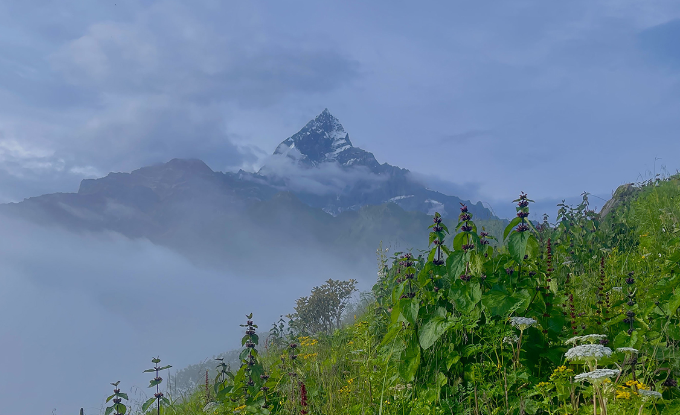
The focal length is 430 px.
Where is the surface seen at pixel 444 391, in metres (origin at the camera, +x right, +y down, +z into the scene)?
(0.82, 1.45, 3.34)

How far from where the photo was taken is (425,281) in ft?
11.8

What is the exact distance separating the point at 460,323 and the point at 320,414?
5.16 ft

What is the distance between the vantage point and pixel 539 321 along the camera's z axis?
3.42 m

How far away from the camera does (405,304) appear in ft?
11.3

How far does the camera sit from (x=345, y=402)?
4.07 m

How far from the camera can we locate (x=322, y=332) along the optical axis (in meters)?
9.78

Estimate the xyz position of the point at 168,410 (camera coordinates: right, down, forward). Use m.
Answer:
(-2.51, 2.98, 6.25)

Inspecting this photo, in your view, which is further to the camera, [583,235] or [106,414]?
[583,235]

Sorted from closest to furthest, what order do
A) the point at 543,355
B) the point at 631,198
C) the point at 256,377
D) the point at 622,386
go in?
the point at 622,386 → the point at 543,355 → the point at 256,377 → the point at 631,198

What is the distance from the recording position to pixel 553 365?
335 centimetres

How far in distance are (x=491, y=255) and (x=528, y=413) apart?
4.08 feet

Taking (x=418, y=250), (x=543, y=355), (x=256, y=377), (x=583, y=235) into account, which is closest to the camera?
(x=543, y=355)

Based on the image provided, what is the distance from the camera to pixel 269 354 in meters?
8.06

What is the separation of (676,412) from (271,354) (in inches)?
253

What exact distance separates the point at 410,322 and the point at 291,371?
1.40m

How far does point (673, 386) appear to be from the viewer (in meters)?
2.84

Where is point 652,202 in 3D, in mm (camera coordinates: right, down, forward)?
(6375, -98, 8693)

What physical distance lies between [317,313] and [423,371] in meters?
7.91

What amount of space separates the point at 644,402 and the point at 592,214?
7241 mm

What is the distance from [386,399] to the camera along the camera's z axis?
352 cm

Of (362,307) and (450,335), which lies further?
(362,307)

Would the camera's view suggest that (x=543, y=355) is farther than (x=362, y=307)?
No
